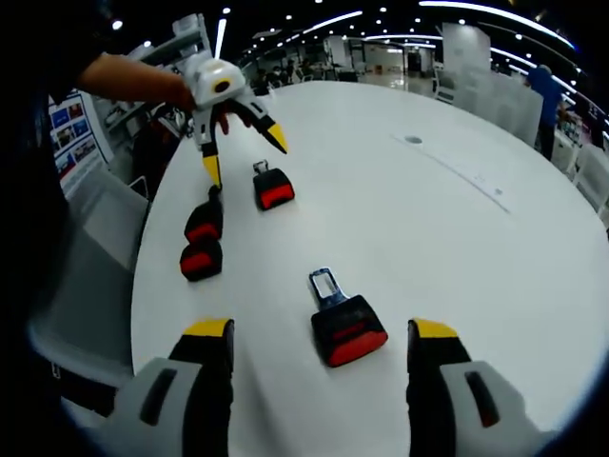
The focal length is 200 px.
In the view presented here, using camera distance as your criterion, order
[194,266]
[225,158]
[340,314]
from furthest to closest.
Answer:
[225,158]
[194,266]
[340,314]

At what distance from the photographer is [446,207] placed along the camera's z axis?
8.99 inches

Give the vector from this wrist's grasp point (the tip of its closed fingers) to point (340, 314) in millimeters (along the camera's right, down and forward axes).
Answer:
(17, -1, 15)

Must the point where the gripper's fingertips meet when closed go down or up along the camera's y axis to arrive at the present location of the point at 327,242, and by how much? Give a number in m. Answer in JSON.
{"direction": "up", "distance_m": 0.052}

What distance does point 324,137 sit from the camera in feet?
1.382

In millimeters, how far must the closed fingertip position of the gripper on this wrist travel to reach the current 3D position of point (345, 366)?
53

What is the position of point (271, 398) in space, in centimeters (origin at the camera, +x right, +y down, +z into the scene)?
(-3.3, 13.7, 12.2)

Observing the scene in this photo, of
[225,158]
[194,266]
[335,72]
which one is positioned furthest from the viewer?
[335,72]

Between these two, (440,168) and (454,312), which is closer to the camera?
(454,312)

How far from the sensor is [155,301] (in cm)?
20.0

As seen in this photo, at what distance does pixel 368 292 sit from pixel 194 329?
5.81 inches

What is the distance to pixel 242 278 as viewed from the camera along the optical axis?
0.683 feet

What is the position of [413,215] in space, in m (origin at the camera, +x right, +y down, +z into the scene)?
(0.128, -0.022, 0.228)

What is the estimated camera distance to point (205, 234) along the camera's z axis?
235mm

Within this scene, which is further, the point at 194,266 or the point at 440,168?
the point at 440,168

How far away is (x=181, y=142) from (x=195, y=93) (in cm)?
80.9

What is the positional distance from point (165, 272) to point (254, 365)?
193 millimetres

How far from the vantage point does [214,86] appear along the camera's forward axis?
0.607 ft

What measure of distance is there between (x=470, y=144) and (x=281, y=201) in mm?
487

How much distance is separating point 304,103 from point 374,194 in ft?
2.250

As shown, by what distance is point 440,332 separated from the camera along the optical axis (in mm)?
75

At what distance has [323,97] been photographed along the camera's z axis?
775mm

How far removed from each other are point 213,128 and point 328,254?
24.7cm

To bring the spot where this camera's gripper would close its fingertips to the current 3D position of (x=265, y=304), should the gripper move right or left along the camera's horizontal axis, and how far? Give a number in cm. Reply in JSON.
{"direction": "left", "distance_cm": 4.9}

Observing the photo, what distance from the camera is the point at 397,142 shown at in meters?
0.367

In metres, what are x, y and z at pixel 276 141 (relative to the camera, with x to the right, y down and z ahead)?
(-0.051, -0.134, 0.269)

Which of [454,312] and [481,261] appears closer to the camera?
[454,312]
